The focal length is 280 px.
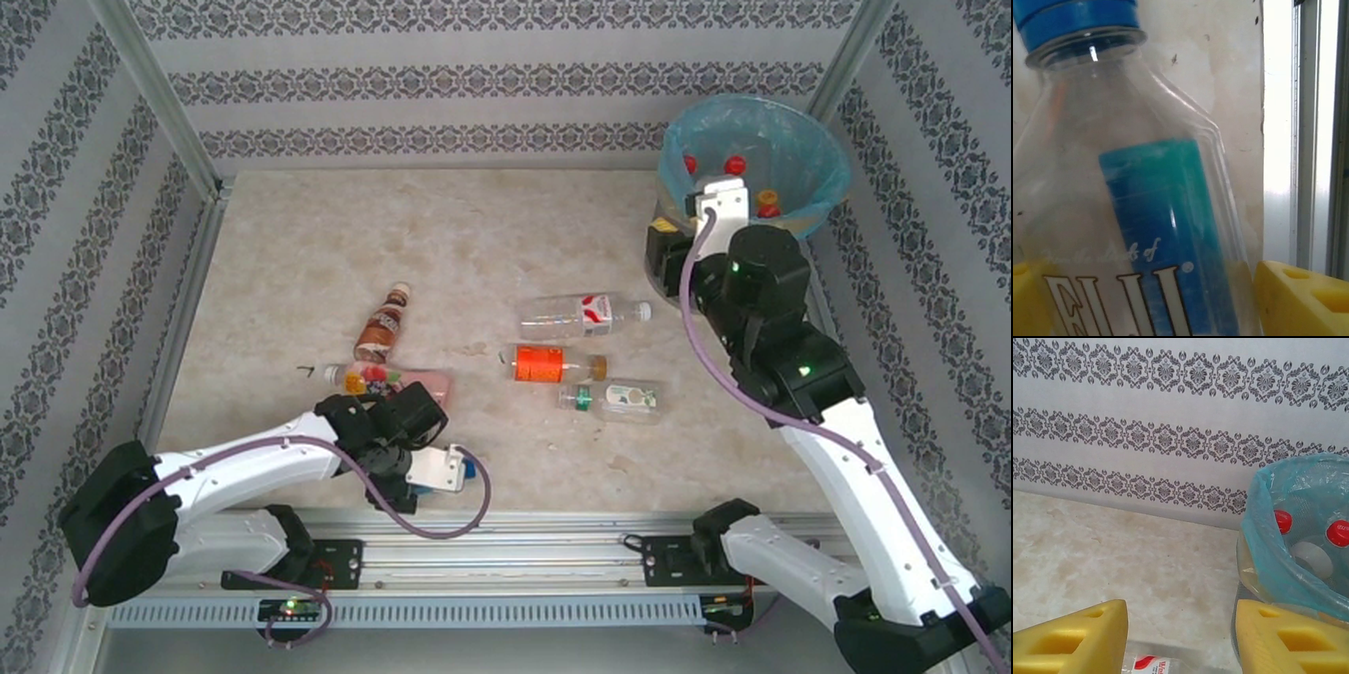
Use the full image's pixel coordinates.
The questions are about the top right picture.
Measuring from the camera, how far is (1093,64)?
0.078 metres

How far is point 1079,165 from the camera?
0.067m

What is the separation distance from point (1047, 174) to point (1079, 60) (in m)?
0.033

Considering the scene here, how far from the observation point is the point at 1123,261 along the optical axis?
6.6 cm

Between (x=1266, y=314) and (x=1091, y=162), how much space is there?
0.229 feet

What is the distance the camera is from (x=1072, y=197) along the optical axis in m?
0.066

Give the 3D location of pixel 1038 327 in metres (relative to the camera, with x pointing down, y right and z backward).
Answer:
(0.045, -0.040, -0.075)

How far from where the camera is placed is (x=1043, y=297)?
0.240 ft

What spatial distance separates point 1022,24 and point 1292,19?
0.272 feet

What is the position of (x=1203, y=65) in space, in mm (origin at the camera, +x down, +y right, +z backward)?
(-35, 8, -98)

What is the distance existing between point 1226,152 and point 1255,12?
4.7 centimetres

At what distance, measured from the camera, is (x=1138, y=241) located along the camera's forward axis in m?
0.065

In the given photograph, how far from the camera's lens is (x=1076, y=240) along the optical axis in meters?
0.066

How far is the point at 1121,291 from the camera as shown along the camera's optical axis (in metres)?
0.067

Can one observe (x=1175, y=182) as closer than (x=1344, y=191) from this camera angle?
Yes

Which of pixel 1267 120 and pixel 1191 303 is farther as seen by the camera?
pixel 1267 120
